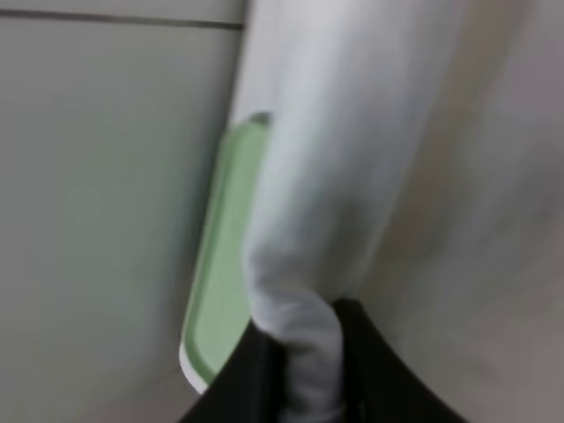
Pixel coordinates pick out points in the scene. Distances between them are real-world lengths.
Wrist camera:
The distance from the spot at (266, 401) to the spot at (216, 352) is 44.7 centimeters.
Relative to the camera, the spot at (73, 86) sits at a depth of 38.5 centimeters.
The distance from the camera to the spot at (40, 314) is 48.0 centimeters.
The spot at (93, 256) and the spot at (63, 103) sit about 15.8 centimeters from each other.
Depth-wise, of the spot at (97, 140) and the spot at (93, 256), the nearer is the spot at (97, 140).
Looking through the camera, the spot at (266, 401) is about 8.4 centimeters away.
